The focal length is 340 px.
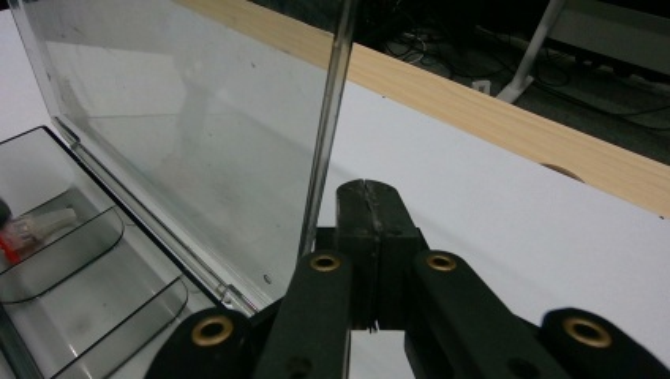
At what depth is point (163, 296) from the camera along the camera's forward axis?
145 millimetres

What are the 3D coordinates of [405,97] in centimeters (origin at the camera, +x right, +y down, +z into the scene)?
(6.8, -8.8, 33.0)

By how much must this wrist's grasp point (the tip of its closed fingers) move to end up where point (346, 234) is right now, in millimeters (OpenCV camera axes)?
(-6, 4, -34)

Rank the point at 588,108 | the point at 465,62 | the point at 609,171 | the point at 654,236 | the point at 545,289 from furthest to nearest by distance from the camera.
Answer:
the point at 465,62, the point at 588,108, the point at 609,171, the point at 654,236, the point at 545,289

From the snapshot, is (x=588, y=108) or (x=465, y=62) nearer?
(x=588, y=108)

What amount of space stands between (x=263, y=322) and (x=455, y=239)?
0.157 meters

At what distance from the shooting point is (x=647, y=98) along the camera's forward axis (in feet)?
4.803

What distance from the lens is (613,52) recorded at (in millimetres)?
1209

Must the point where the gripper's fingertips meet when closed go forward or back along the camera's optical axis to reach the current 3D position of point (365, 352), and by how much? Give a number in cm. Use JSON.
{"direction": "forward", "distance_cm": 4.2}

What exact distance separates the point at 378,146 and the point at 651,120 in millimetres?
1683

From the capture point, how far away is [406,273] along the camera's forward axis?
0.076m

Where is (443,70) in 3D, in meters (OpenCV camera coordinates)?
(0.493, -0.537, 1.550)

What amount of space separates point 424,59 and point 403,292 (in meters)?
1.702

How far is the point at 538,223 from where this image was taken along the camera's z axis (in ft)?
0.675

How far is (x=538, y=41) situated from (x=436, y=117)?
4.167 ft

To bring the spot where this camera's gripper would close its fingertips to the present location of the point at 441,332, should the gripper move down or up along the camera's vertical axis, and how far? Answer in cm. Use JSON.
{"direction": "down", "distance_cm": 1.8}

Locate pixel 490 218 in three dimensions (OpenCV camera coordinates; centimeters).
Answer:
(9.5, 1.8, 20.8)

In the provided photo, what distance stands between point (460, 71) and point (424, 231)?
5.051ft

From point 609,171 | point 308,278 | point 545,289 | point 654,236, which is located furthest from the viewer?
point 609,171

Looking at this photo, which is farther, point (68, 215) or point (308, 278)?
point (68, 215)

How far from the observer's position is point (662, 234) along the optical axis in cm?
20.3

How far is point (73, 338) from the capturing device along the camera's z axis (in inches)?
6.07

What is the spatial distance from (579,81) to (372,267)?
74.93 inches

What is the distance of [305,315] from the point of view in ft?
0.188

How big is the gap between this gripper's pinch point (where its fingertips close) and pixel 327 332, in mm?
61

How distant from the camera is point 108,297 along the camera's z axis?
16.7 centimetres
